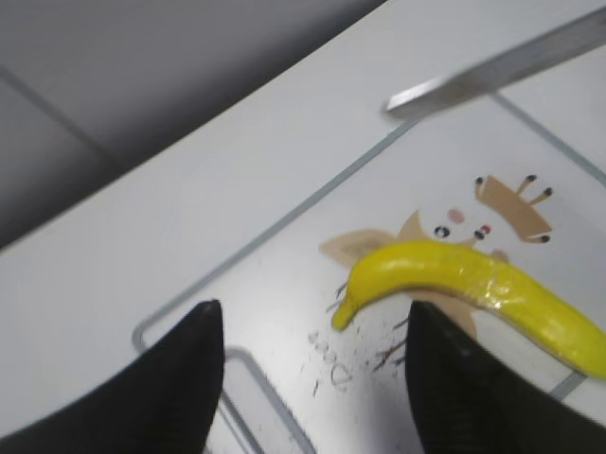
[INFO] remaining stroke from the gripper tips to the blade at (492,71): 339 mm
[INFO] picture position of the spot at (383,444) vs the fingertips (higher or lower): lower
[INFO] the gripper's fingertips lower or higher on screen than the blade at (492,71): lower
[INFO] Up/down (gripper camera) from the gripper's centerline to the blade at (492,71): up
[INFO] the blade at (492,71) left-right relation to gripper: right
